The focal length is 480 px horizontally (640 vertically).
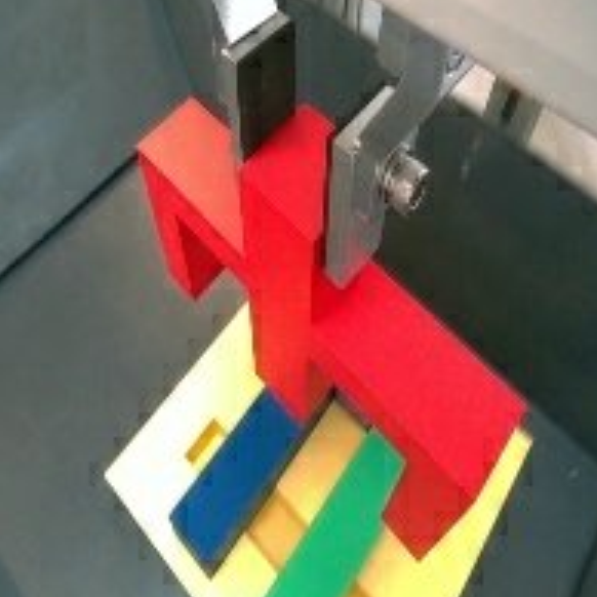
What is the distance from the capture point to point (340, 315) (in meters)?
0.17

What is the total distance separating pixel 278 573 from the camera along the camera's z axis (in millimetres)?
321

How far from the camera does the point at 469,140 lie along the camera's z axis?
1.189ft

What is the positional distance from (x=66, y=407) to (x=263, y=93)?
0.36m

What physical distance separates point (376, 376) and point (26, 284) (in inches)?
17.15

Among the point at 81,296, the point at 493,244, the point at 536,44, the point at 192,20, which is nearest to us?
the point at 536,44

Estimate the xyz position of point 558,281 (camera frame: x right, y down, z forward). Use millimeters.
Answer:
(194, -9, 366)

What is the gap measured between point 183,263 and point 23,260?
1.113 feet

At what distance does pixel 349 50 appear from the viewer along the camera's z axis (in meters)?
0.40

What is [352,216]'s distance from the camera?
0.13 metres

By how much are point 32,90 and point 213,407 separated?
1.091ft

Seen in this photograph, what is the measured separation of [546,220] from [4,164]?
495 mm

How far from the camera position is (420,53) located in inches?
4.14

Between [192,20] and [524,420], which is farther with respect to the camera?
[192,20]

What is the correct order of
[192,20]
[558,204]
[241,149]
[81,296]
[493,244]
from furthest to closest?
[192,20], [81,296], [493,244], [558,204], [241,149]

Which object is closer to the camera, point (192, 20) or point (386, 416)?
point (386, 416)

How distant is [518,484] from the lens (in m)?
0.41

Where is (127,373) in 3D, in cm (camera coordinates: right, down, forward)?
(-15.9, 5.3, 43.7)

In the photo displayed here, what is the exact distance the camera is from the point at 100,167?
52.4 cm

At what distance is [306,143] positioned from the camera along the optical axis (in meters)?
0.16

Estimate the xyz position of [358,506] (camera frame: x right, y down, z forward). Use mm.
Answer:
(40, 104, 318)

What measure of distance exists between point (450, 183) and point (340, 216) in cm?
28.7

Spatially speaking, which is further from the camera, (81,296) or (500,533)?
(81,296)
